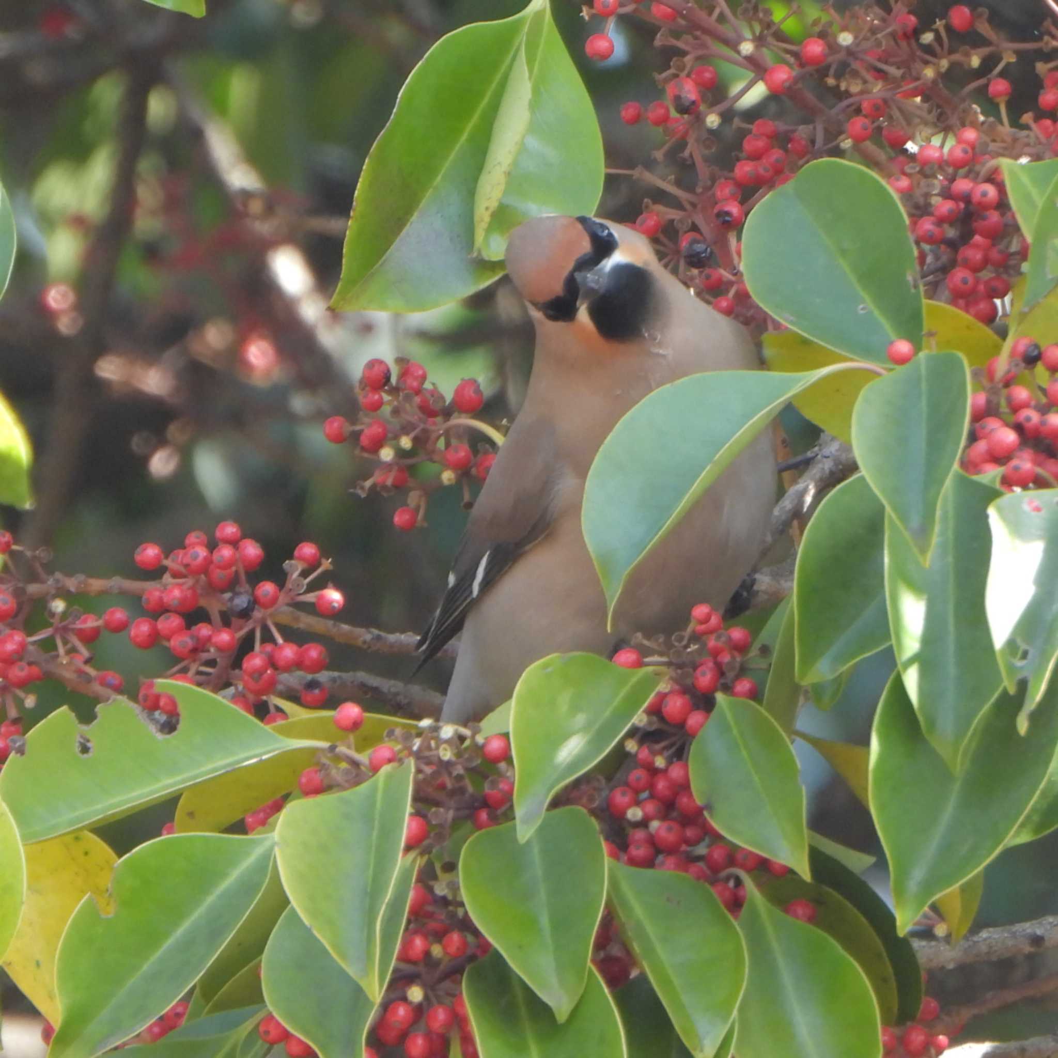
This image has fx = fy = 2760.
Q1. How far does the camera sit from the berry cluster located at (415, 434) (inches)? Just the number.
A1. 29

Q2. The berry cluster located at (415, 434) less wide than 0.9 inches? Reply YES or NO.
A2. NO.

